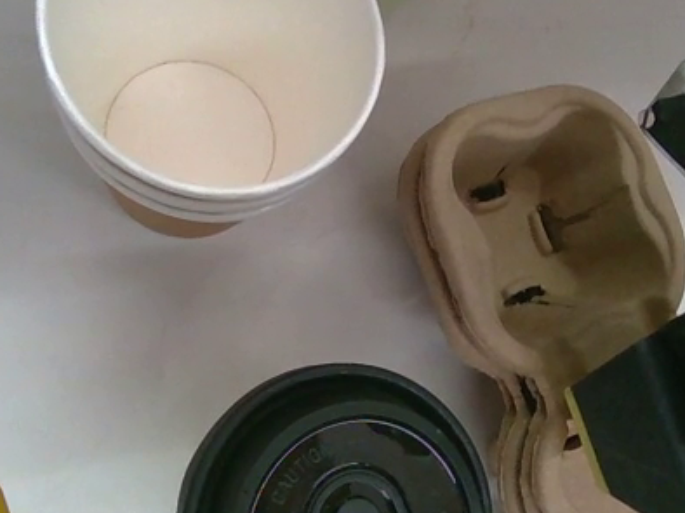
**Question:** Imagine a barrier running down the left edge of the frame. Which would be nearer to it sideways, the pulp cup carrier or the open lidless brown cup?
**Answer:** The open lidless brown cup

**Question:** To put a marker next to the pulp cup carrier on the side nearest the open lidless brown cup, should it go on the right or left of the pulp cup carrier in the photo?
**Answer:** Left

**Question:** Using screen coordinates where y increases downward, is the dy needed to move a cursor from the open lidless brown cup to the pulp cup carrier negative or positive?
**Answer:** Positive

